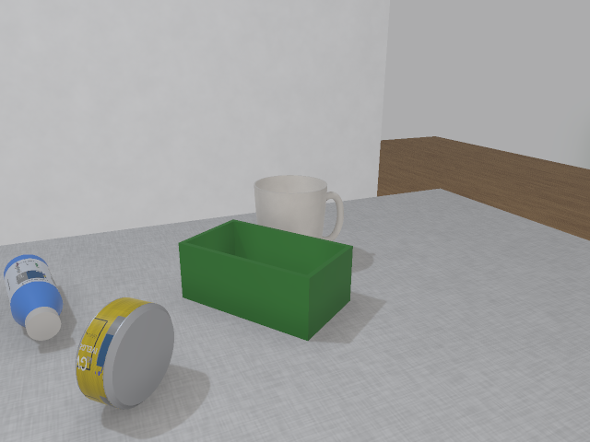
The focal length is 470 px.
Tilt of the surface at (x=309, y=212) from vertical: 4°
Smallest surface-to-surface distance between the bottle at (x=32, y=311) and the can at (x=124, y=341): 98 millimeters
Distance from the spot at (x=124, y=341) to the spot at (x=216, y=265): 175 millimeters
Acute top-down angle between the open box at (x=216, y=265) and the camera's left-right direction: 31°
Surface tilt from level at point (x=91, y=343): 51°
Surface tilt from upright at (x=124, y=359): 0°
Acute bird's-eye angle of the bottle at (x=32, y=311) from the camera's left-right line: 56°
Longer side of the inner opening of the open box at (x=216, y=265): 162 millimeters
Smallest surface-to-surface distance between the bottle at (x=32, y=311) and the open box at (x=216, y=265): 127 millimeters
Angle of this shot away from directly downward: 71°
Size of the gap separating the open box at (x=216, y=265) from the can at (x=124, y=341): 104 millimeters
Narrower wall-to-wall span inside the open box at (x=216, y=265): 89 millimeters
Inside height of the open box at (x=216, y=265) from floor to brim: 65 millimeters
